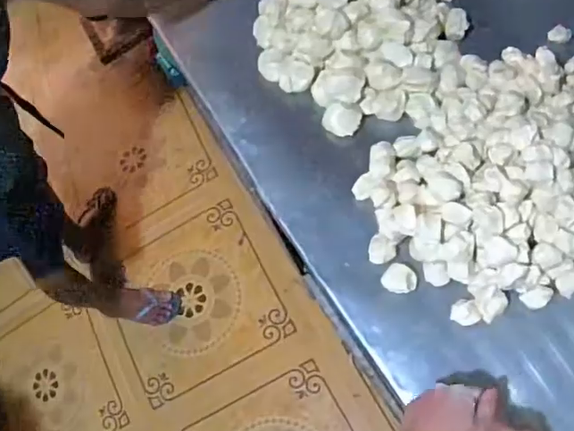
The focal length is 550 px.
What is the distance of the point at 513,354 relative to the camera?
0.636 m

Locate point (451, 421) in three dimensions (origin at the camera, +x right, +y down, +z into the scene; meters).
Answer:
(0.168, 0.214, 0.523)

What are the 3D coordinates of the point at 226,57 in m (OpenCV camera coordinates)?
(-0.112, -0.277, 0.942)

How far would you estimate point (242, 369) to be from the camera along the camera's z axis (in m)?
1.524

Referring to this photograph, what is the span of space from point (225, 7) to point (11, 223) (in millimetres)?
798

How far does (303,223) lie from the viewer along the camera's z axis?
795mm

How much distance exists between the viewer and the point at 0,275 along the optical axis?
1.816 meters

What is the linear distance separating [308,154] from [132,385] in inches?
42.37

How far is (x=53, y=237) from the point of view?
4.425 feet

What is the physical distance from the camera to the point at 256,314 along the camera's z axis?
1.569 metres

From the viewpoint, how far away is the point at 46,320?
172.7cm

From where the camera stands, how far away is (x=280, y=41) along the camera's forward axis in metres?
0.882

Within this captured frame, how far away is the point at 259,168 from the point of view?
0.854 metres

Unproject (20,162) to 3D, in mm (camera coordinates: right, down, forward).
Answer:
(-692, -144, 1295)
